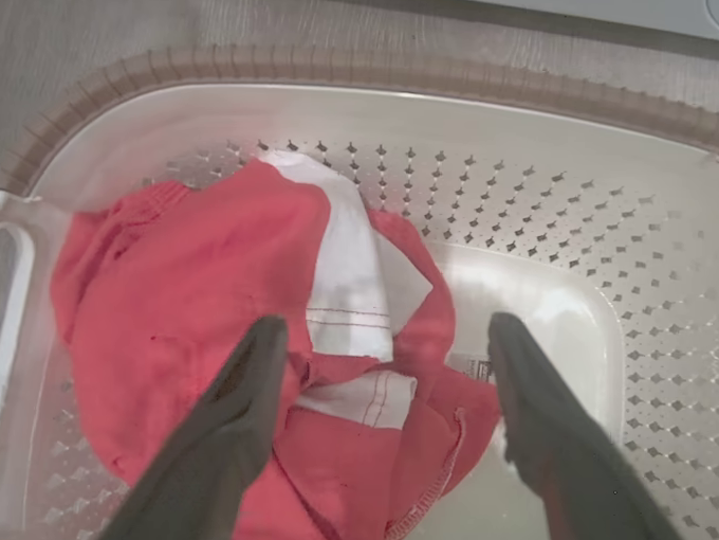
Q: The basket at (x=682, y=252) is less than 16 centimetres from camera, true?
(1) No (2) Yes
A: (1) No
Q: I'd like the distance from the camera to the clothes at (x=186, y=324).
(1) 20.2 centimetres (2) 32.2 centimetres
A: (1) 20.2 centimetres
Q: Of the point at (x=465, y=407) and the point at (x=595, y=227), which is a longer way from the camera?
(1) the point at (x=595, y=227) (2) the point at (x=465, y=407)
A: (2) the point at (x=465, y=407)
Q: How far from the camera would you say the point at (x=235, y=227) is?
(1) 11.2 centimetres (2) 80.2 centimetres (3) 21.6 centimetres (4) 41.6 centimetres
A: (3) 21.6 centimetres
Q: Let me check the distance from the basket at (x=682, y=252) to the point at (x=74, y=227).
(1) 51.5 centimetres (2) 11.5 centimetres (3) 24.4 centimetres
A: (3) 24.4 centimetres
